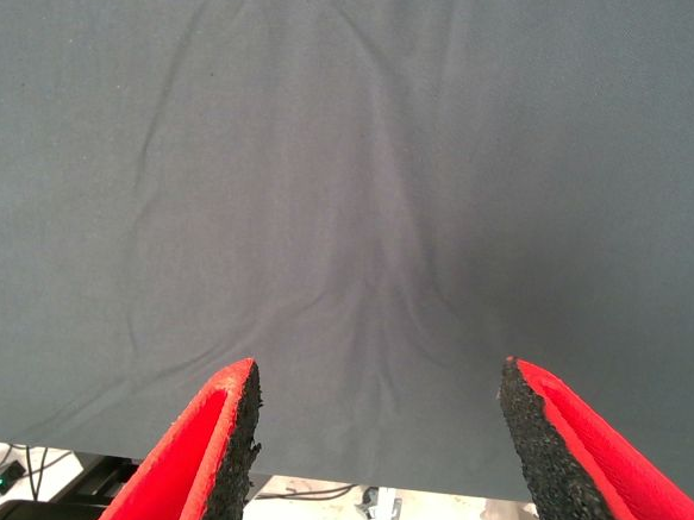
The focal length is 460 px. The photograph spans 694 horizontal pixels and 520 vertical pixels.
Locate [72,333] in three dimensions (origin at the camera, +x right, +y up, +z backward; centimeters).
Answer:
(-17.5, -4.7, -28.6)

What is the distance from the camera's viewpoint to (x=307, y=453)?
1.034 ft

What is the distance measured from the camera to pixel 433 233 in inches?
10.86

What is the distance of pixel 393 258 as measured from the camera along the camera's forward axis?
27.9cm

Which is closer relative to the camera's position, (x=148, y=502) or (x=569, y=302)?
(x=148, y=502)

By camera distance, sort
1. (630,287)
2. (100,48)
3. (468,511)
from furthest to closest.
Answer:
1. (468,511)
2. (630,287)
3. (100,48)

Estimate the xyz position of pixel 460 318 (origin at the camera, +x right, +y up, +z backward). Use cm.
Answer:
(7.1, -3.7, -29.0)

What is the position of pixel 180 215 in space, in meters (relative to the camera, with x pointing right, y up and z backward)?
(-0.098, 0.026, -0.269)

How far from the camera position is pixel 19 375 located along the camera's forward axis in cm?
29.3

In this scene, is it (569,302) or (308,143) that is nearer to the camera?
(308,143)

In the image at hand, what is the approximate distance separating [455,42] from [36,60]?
0.743 ft

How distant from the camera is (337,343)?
294mm

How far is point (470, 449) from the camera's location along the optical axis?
1.038 feet

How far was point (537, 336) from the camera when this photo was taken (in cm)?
29.4

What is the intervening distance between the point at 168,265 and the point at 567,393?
0.247 m

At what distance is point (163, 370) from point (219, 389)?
0.786 ft

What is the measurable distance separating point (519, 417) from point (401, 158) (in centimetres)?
19.8

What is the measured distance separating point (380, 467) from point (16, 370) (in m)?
0.252

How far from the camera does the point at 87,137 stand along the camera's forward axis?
255mm

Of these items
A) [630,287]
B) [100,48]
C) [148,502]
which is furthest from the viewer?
[630,287]

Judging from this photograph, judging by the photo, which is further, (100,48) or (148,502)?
(100,48)

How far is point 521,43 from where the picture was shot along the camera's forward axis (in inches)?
9.80

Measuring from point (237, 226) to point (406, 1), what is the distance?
0.154 meters
